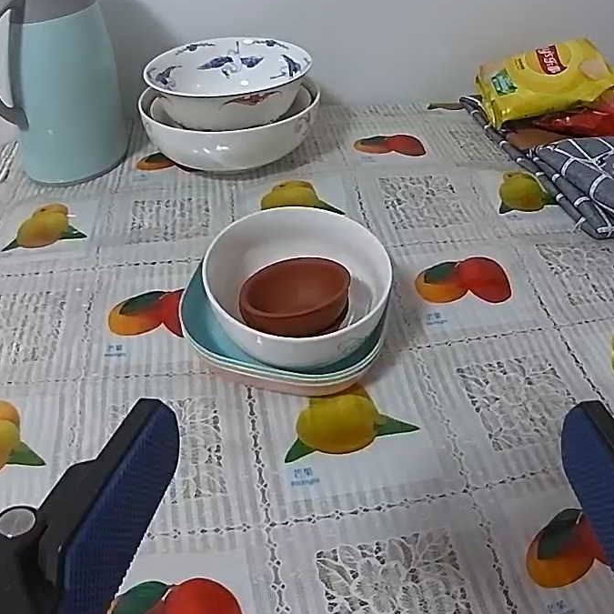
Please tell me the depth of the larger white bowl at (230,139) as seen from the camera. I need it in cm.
50.5 centimeters
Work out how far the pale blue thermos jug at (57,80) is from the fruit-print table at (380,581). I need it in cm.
51.2 centimeters
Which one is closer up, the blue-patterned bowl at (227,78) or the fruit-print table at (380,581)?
The fruit-print table
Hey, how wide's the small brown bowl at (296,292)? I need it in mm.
72 millimeters
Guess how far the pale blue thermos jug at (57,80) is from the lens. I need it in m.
0.470 meters
